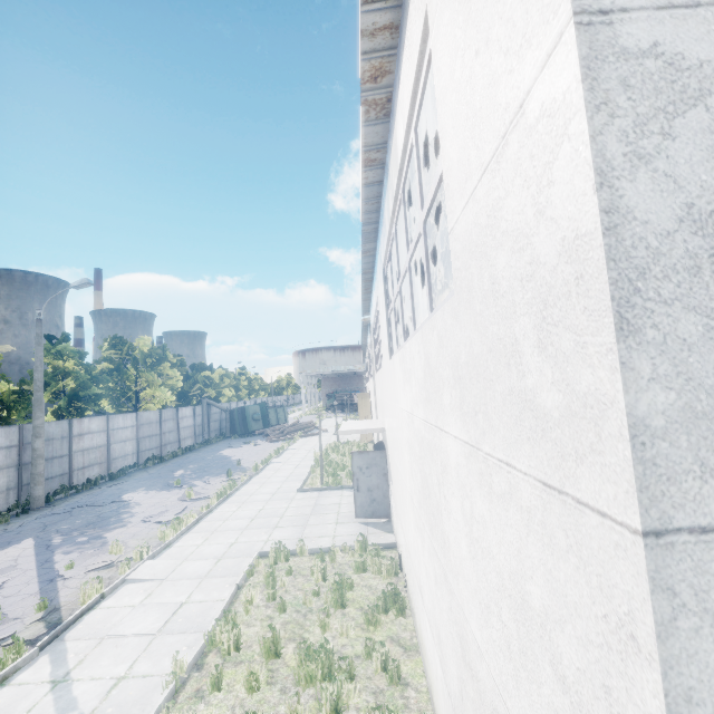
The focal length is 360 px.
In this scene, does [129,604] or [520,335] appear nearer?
[520,335]

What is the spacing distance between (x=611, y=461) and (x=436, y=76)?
2.60 meters

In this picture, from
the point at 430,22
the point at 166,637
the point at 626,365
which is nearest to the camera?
the point at 626,365

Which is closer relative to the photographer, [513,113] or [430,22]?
[513,113]

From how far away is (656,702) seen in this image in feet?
2.77

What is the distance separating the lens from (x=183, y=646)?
6.34 metres

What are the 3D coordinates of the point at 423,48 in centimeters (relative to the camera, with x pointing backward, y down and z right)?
(-286, -247, 53)

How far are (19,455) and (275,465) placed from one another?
39.4 ft

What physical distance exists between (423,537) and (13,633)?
856cm

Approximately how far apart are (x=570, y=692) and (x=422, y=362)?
2.72 meters

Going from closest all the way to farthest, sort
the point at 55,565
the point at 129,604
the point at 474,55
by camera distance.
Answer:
the point at 474,55
the point at 129,604
the point at 55,565

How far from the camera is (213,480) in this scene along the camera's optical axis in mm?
18984

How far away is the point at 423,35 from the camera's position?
2.75 meters

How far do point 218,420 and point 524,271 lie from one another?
136 feet

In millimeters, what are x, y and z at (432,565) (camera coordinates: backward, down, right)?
(-3990, 2326, 842)

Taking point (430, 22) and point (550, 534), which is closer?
point (550, 534)

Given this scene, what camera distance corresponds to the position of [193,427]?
110 ft

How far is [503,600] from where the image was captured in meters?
1.82

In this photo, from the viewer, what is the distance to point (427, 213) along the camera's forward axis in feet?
10.8

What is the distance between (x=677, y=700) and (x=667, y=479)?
496 millimetres

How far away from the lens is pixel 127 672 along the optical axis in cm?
583

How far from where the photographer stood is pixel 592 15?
973 mm

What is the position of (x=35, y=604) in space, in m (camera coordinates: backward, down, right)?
(-8.07, 5.59, -7.28)
